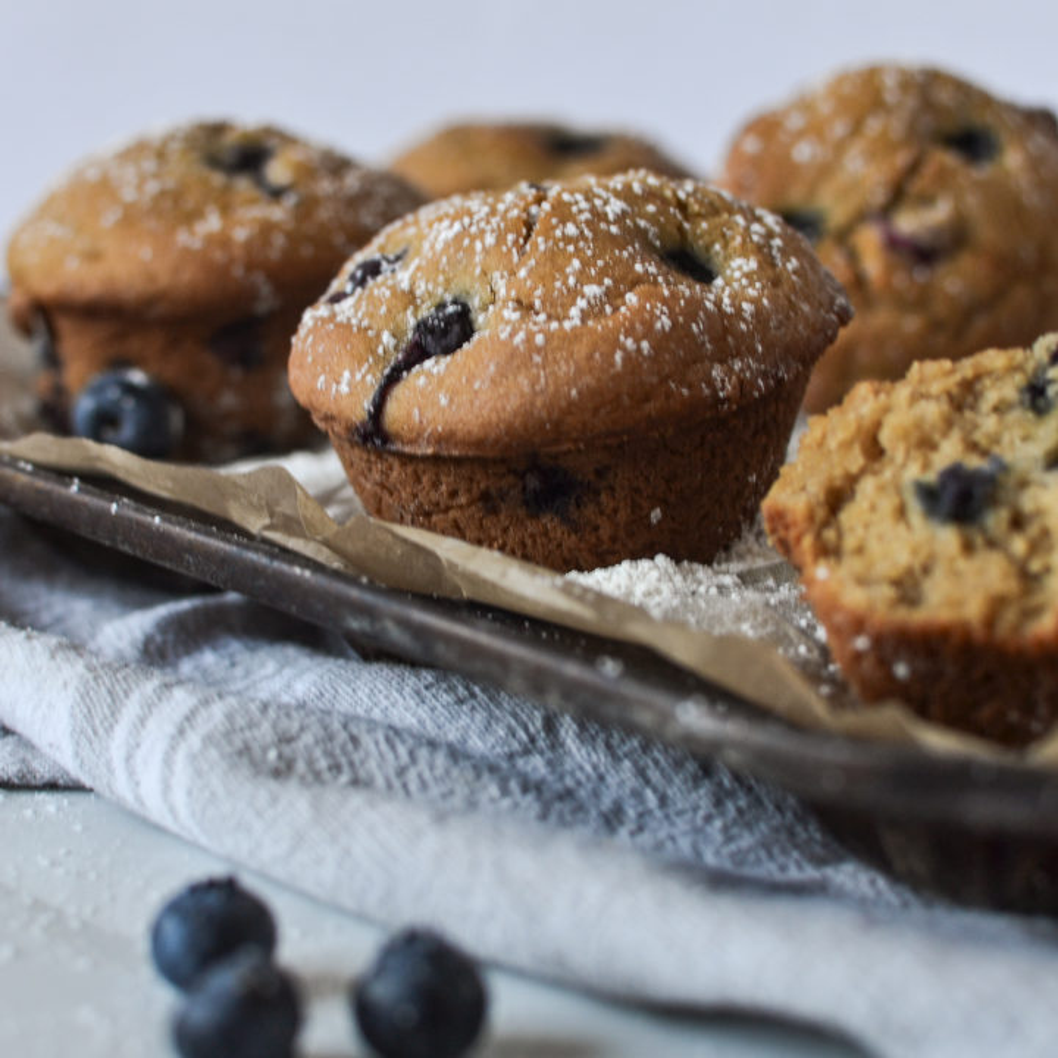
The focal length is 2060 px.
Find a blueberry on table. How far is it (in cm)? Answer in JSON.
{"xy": [209, 929], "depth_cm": 22.6}
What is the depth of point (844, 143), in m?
0.390
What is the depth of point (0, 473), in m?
0.319
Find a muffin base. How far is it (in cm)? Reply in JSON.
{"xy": [592, 491], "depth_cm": 28.1}
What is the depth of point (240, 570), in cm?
27.5
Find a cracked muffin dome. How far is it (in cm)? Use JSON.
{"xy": [572, 366], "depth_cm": 27.0}
